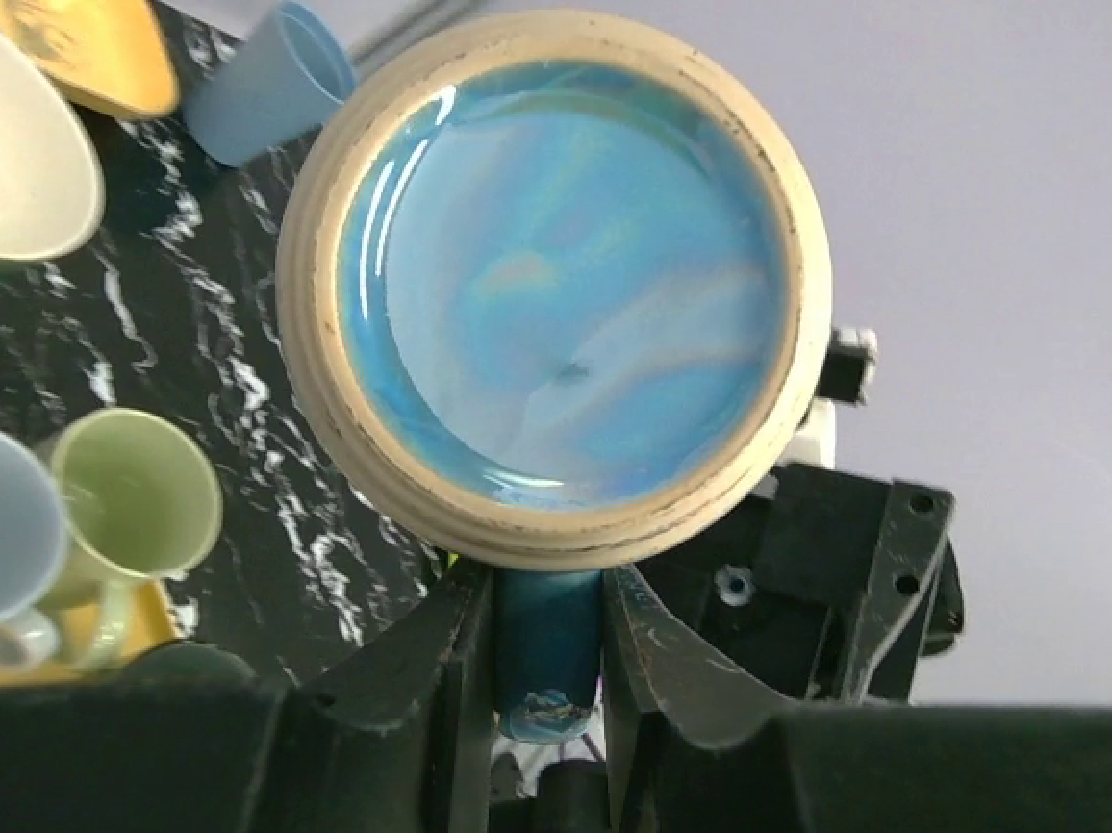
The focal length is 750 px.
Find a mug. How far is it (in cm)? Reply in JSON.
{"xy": [139, 485], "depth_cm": 41.2}
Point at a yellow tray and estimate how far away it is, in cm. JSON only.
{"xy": [101, 49], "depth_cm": 54.6}
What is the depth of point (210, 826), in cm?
3.0
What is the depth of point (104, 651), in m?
0.335
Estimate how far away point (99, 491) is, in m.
0.420
